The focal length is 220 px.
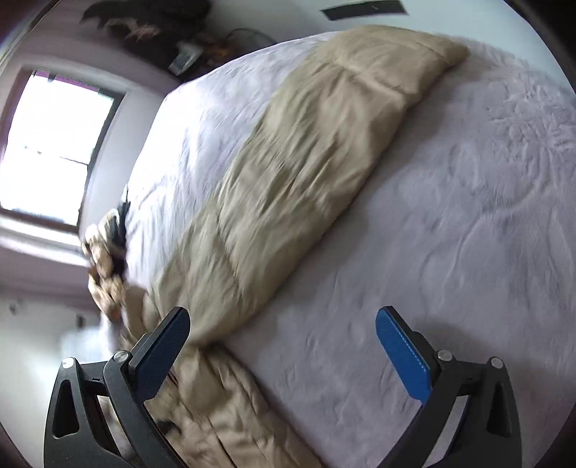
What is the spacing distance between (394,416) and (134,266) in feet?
2.616

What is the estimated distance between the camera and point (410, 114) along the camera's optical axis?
0.144 metres

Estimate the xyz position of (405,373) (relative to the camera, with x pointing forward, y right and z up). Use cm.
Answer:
(7.0, 5.1, -5.4)

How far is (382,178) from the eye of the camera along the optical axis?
0.159 meters

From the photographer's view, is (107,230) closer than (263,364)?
No

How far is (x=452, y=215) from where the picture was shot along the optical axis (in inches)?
4.86

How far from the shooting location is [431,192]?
0.132 meters

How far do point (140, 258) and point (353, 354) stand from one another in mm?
667

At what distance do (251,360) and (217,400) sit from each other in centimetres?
7.5

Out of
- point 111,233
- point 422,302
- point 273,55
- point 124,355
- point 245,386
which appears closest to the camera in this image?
point 124,355

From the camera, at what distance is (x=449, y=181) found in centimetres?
12.5

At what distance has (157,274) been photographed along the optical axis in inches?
17.14

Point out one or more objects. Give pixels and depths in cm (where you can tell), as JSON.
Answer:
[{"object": "lilac bedspread", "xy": [450, 223], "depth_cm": 12.4}, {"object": "outstretched sleeve", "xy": [317, 144]}]

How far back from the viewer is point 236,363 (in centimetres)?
20.3

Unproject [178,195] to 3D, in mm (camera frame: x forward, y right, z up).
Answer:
(416, -219, 102)

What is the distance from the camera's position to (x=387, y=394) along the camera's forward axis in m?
0.118

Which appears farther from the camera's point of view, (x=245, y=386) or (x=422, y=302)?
(x=245, y=386)

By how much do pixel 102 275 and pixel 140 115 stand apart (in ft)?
4.526
